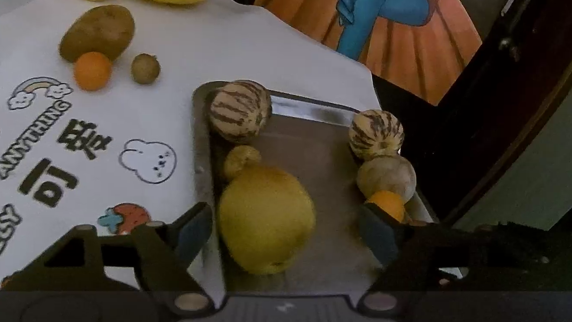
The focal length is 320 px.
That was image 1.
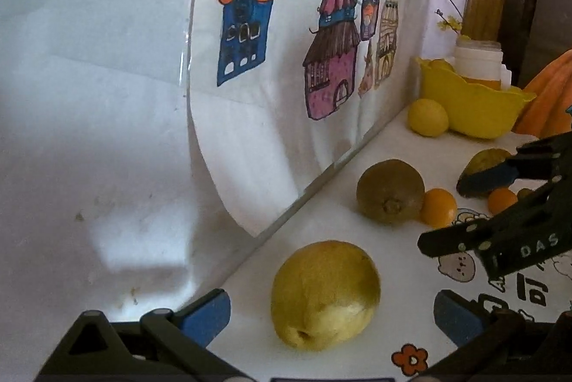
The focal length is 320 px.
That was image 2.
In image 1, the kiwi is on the left.
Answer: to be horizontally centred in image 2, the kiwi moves left.
